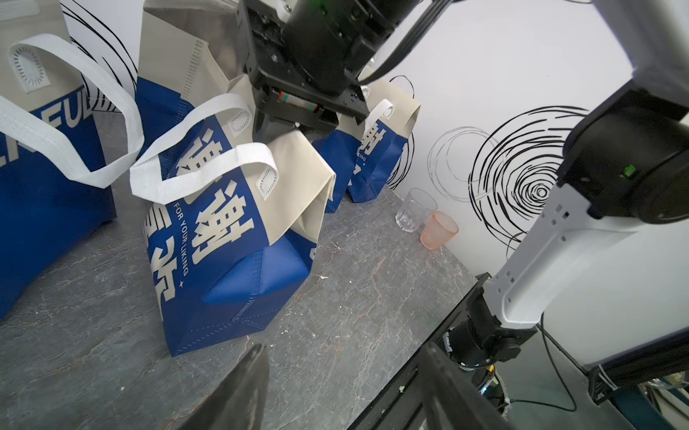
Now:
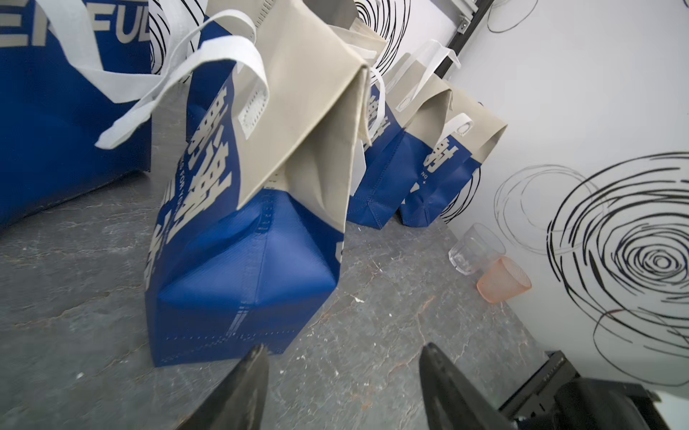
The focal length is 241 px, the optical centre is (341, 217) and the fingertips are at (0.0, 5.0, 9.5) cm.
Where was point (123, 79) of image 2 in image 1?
[105, 170]
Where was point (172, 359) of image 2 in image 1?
[186, 348]
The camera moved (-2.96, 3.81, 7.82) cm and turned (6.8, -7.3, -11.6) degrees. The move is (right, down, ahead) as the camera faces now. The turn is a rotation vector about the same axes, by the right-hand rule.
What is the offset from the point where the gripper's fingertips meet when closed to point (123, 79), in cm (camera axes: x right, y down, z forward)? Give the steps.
Same point in image 1: (105, 170)
Lens distortion: small
Corrected for the turn = (105, 170) rotated by (-6.8, 7.3, 11.6) degrees = (173, 165)
Parallax in y = 165 - 79 = 86 px
Pixels from centre = 165 - 217 = -52 px
Depth = (focal length * move down - pixels from centre * move ahead) / parallax = (241 * 3.81 - (-52) * 7.82) / 86 = (918.21 - (-406.64)) / 86 = 1324.85 / 86 = 15.4 cm
Right of the camera: about -14.0 cm
Down from the camera: about -8.3 cm
From the fingertips = (right, down, depth) - fingertips = (-14.0, -8.3, 15.4) - (0.0, 5.0, 9.5) = (-14.0, -13.3, 5.9) cm
Between the fingers? no
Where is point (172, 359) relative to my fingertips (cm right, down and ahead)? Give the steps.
Same point in image 1: (186, 348)
Lens distortion: small, but non-square pixels can throw off triangulation
Depth: about 20.2 cm
Right of the camera: about -14.2 cm
Down from the camera: about 11.2 cm
From the fingertips = (right, down, depth) - fingertips = (-14.2, 11.2, 20.2) - (0.0, 5.0, 9.5) = (-14.2, 6.2, 10.7) cm
Between the fingers? no
